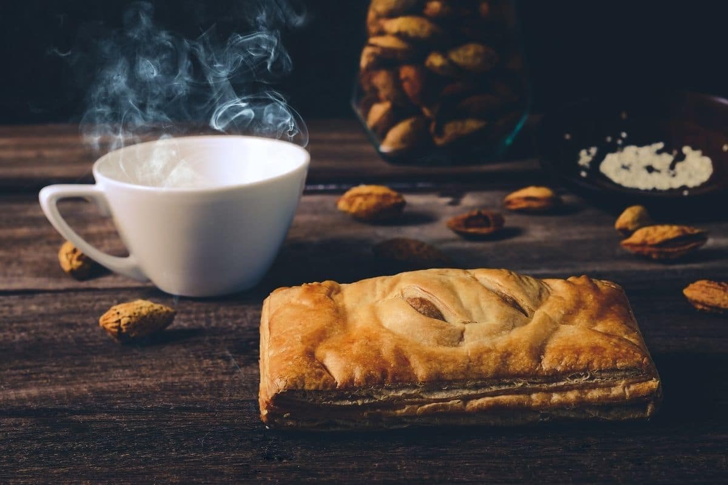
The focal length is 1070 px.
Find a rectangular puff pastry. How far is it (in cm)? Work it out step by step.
Position in the image: (451, 353)
Endpoints: (262, 353), (647, 350)
Apparent size = √((647 - 262)² + (353 - 350)²) = 385 px
Physical size ≈ 13.2 cm
Depth = focal length · physical size / apparent size = 1070 · 13.2 / 385 = 36.7 cm
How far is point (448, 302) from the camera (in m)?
0.386
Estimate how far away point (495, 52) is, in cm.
57.2
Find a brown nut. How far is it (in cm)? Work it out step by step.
Position in the image: (665, 241)
Endpoints: (621, 244), (707, 237)
Apparent size = √((707 - 621)² + (244 - 237)²) = 86 px
Physical size ≈ 3.9 cm
Depth = focal length · physical size / apparent size = 1070 · 3.9 / 86 = 48.5 cm
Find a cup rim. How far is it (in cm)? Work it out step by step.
Position in the image: (203, 189)
Endpoints: (94, 174), (310, 160)
Apparent size = √((310 - 94)² + (174 - 160)²) = 216 px
Physical size ≈ 9.0 cm
Depth = focal length · physical size / apparent size = 1070 · 9.0 / 216 = 44.6 cm
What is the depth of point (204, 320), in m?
0.443
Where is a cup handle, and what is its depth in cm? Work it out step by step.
Position in the image: (74, 237)
Endpoints: (50, 185), (139, 280)
Apparent size = √((139 - 50)² + (280 - 185)²) = 130 px
Physical size ≈ 5.5 cm
Depth = focal length · physical size / apparent size = 1070 · 5.5 / 130 = 45.3 cm
